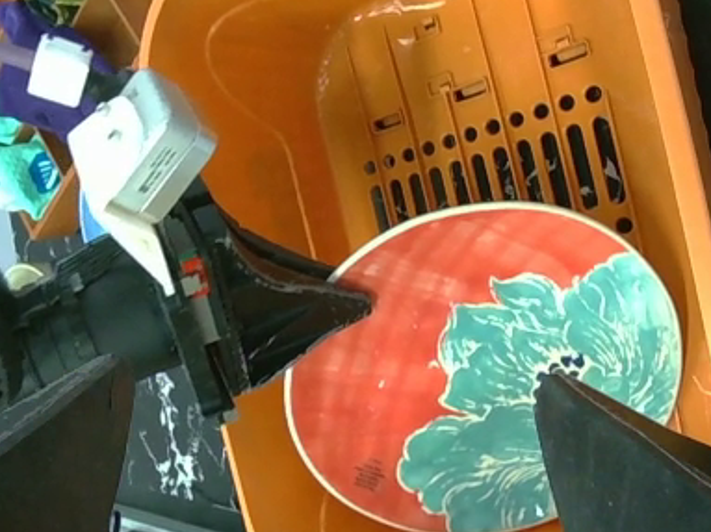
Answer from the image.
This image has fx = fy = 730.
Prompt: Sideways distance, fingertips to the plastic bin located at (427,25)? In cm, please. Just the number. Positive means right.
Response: 6.2

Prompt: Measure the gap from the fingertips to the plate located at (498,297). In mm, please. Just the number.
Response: 261

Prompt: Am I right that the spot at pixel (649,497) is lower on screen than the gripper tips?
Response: yes

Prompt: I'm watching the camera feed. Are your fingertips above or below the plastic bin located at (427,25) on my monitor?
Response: below

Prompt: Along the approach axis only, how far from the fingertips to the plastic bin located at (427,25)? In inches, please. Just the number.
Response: 13.5

